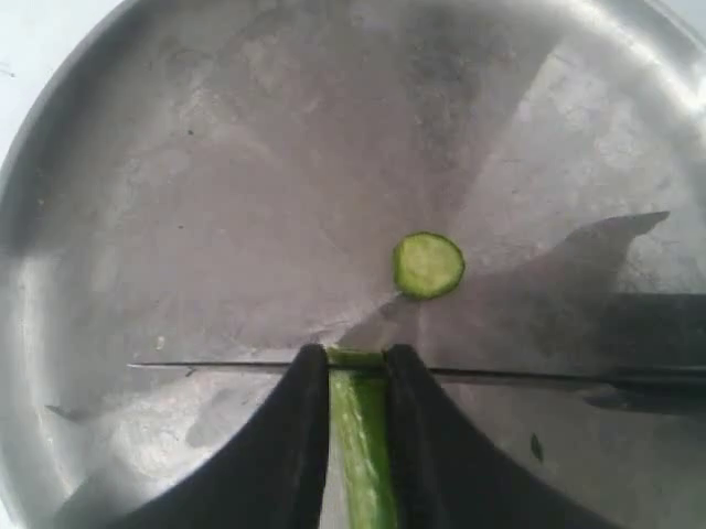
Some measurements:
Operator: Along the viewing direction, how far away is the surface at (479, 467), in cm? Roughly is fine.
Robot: roughly 7 centimetres
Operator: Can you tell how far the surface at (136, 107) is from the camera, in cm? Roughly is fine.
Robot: roughly 18 centimetres
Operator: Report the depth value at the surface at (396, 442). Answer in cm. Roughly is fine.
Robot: roughly 10 centimetres
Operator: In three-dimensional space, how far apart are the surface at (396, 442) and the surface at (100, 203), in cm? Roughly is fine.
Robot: roughly 13 centimetres
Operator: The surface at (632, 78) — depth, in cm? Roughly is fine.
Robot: roughly 20 centimetres
